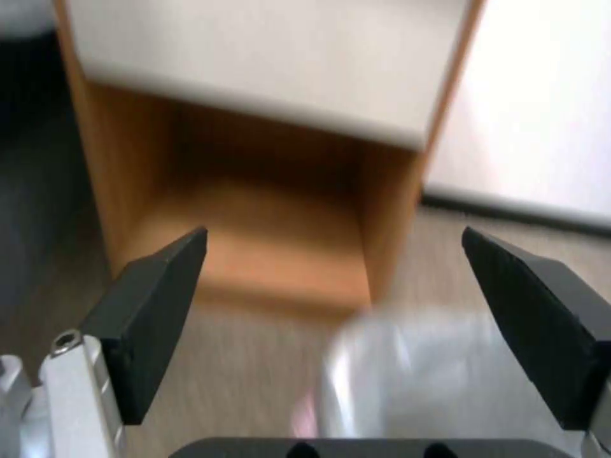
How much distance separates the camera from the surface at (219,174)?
about 592 mm

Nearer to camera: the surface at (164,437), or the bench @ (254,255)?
the surface at (164,437)

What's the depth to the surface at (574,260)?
about 774 mm

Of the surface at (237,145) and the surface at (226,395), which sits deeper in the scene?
the surface at (237,145)

